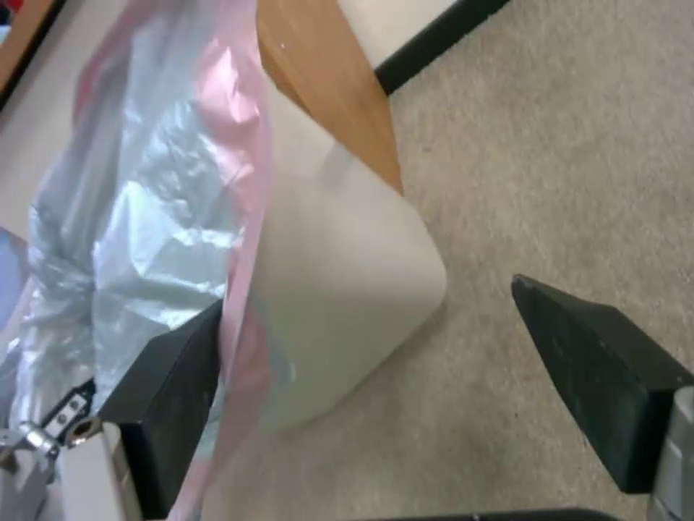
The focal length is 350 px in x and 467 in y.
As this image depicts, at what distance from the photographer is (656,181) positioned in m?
0.389

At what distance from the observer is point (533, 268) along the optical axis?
431mm

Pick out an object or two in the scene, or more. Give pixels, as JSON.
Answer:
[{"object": "cream trash can", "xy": [347, 289]}]

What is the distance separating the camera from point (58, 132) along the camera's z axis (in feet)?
1.292

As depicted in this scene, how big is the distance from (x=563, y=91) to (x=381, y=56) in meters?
0.332

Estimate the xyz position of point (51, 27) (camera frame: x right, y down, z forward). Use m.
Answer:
(-0.275, -0.165, 0.324)

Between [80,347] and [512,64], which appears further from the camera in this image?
[512,64]

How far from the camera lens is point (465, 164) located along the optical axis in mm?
544

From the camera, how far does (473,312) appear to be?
0.454 meters

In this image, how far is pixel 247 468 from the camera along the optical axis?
580 millimetres

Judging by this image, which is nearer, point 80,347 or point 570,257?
point 80,347

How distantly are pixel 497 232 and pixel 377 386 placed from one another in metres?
0.230

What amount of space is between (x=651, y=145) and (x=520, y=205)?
14.5 centimetres

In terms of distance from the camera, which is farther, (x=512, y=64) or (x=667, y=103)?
(x=512, y=64)

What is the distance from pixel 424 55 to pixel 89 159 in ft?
1.964

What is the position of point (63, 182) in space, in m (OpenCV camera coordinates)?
(-0.195, -0.042, 0.239)

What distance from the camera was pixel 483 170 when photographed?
52.2 centimetres

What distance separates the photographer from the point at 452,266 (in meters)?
0.495
